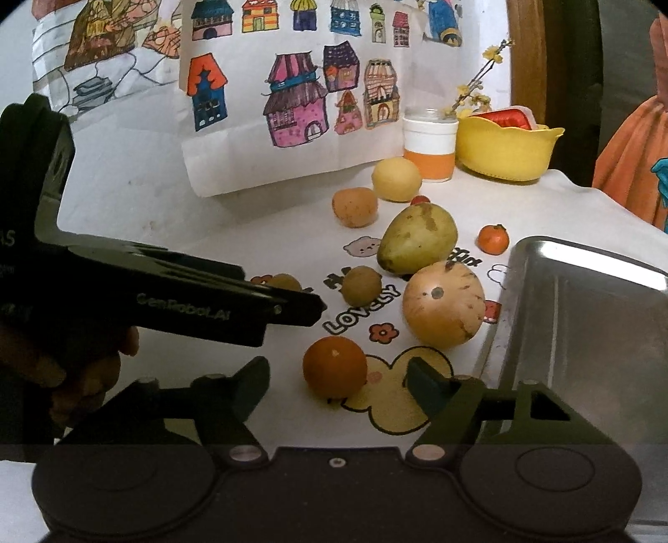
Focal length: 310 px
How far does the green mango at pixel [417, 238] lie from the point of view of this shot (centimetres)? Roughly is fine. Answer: Roughly 22 centimetres
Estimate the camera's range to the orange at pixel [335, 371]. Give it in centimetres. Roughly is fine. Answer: Roughly 14 centimetres
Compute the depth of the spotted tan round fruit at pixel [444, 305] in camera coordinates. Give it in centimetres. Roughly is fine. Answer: Roughly 16 centimetres
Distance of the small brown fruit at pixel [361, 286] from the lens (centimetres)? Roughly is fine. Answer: Roughly 21 centimetres
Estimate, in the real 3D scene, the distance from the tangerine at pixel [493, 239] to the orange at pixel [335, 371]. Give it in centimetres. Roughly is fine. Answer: Roughly 20 centimetres
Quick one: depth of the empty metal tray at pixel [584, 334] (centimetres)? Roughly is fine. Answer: Roughly 17 centimetres
